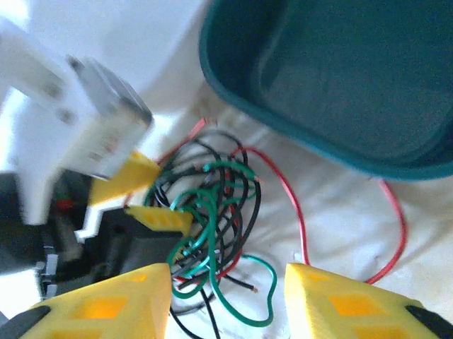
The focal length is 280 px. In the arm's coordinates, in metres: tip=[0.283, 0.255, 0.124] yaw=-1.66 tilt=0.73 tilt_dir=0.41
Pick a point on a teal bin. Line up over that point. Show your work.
Teal bin: at (350, 78)
Where the gripper would land: (289, 247)
Offset right in the picture ≈ 0.048 m
Offset up in the picture ≈ 0.116 m
Picture right, in the arm's axes = (cos(yaw), sin(yaw)) = (cos(-1.66), sin(-1.66)) = (-0.089, -0.996)
Picture up, in the arm's axes = (-sin(yaw), cos(yaw)) = (0.996, -0.089)
Move = offset right · picture right + offset up · picture up = 0.048 · (-0.089, -0.996) + 0.116 · (0.996, -0.089) = (0.111, -0.058) m
Target = tip + move = (0.283, 0.255) + (0.111, -0.058) = (0.394, 0.197) m
Length of the move = √(0.111² + (-0.058)²) = 0.125 m
Lined up before moving (within 0.02 m)? 0.125 ≥ 0.02, so no
